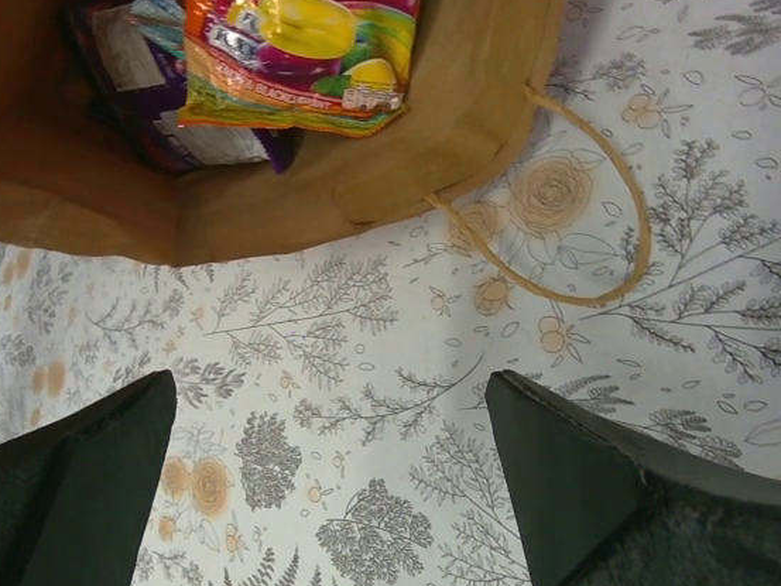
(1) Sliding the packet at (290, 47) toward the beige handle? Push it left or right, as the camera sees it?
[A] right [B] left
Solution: [A] right
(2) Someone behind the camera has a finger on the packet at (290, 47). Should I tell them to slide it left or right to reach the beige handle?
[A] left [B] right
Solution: [B] right
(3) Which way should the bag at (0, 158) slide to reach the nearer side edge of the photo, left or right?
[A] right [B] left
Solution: [B] left
